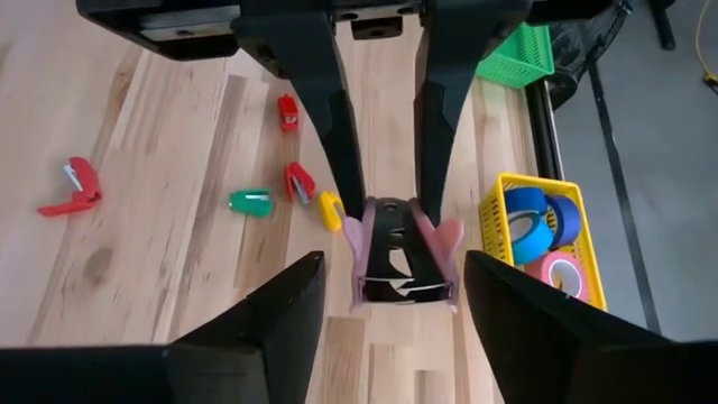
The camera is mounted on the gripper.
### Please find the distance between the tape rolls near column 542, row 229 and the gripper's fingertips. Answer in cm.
31.6

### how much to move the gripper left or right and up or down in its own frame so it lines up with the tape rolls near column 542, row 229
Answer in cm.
right by 17.1, down by 10.2

